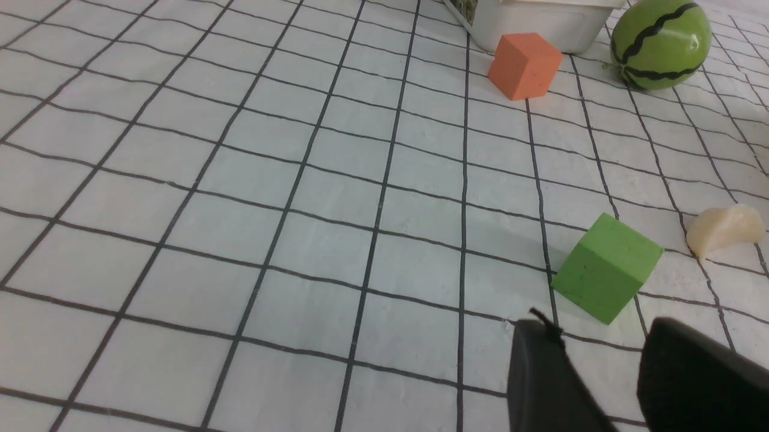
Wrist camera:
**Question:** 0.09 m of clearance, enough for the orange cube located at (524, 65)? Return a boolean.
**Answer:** true

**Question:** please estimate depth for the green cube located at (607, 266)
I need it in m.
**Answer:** Depth: 0.253 m.

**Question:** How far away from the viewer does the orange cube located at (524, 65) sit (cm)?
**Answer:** It's 39.0 cm away.

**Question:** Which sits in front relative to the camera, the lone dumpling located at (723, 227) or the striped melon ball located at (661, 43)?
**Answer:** It's the lone dumpling.

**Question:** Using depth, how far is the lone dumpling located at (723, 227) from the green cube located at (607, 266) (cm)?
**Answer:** Somewhere around 12.8 cm.

